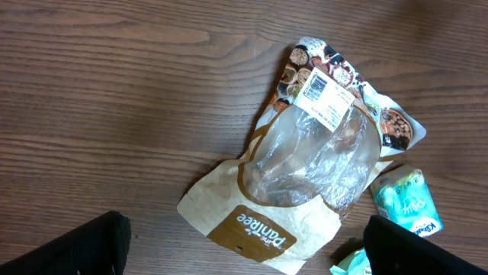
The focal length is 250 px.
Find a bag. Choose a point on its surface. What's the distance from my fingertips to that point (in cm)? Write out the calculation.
Where the fingertips would meet: at (242, 226), depth ≈ 9.5 cm
Bag: at (268, 205), depth ≈ 22.1 cm
Ahead = object depth - fingertip depth = 22.1 - 9.5 = 12.6 cm
Right of the fingertips ≈ 2.2 cm
Down from the fingertips ≈ 2.6 cm
Distance = √(ahead² + right² + down²) = √(12.6² + 2.2² + 2.6²) = 13.1 cm
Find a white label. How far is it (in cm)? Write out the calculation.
Pixel: (324, 99)
Opposite edges: (304, 85), (344, 114)
Span in the image = √((344 - 304)² + (114 - 85)²) = 49 px
True span ≈ 4.3 cm
Depth = focal length × true span / span in the image = 250 × 4.3 / 49 = 21.9 cm
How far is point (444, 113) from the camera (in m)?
0.28
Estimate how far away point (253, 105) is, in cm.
26.2
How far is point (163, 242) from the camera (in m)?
0.27
